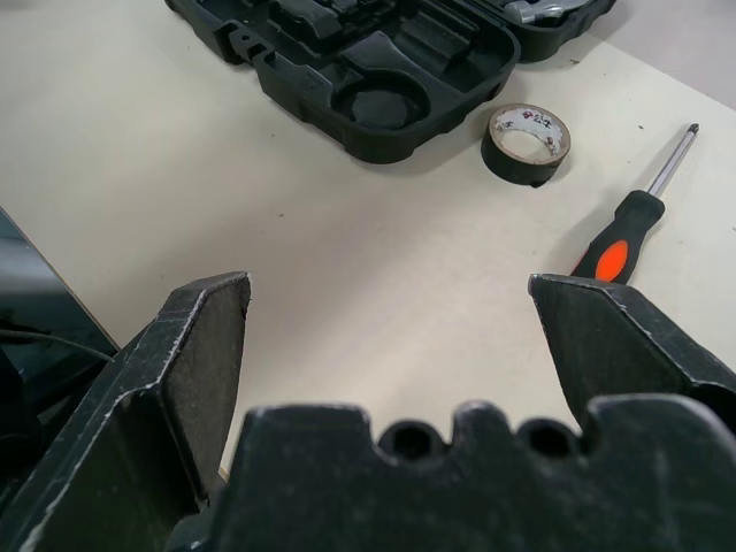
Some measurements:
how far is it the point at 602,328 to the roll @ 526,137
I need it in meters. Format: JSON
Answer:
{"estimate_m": 0.228}
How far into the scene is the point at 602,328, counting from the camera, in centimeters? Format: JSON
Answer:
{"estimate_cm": 7.5}
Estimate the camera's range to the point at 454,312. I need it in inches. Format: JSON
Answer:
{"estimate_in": 8.8}
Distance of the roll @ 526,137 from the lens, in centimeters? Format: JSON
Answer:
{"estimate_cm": 27.5}
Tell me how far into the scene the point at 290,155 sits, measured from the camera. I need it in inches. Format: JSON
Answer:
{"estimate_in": 10.7}
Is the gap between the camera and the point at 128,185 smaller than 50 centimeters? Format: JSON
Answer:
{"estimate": true}
